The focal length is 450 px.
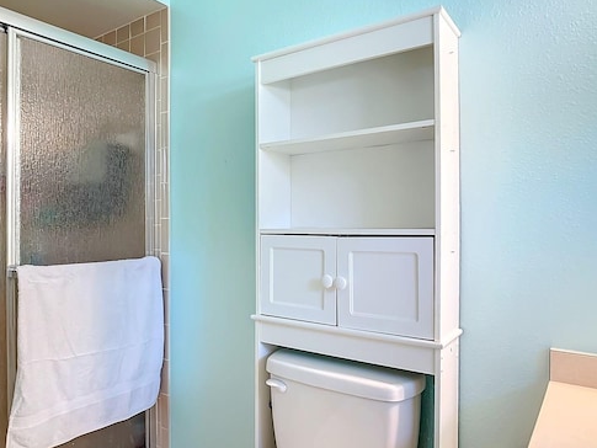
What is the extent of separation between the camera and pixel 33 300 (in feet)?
4.62

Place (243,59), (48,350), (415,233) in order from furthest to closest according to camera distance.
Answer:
1. (243,59)
2. (48,350)
3. (415,233)

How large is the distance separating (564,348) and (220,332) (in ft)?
3.72

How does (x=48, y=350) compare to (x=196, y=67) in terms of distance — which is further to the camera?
(x=196, y=67)

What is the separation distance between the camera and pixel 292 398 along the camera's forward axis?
1.32 meters

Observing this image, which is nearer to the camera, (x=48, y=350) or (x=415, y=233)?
(x=415, y=233)

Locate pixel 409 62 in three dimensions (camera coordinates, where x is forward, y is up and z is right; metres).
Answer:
(1.36, 0.48, 0.33)

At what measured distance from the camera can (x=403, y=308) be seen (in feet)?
3.85

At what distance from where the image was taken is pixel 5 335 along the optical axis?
1.41 m

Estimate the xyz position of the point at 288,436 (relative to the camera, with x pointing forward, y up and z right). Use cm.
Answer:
(133, -64, -3)

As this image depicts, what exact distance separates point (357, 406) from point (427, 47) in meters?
0.99

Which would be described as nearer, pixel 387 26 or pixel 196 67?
pixel 387 26

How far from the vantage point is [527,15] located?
3.97 ft

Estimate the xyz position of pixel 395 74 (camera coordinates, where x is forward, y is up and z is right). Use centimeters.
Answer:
(139, 45, 29)

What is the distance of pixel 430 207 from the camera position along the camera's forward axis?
1.32 meters

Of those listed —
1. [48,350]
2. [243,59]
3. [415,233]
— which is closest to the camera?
[415,233]

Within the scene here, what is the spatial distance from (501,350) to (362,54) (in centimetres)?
88

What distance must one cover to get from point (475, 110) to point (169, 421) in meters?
1.68

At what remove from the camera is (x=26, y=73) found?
1475 millimetres

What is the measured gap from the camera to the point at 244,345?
167cm

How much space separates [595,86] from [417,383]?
2.82 feet

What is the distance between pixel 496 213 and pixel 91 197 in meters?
1.40

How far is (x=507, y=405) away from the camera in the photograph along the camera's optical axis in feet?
4.00
